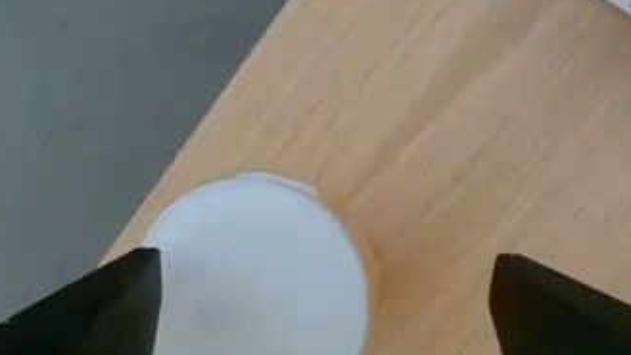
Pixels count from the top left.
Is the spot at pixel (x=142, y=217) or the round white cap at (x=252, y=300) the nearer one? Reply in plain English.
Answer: The round white cap at (x=252, y=300), it seems.
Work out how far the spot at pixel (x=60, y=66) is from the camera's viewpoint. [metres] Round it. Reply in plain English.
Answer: It's roughly 1.20 m from the lens.
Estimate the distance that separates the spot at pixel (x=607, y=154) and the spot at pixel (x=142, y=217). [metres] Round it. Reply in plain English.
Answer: Best guess: 0.13 m.
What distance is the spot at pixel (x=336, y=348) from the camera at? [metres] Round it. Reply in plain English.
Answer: 0.11 m.
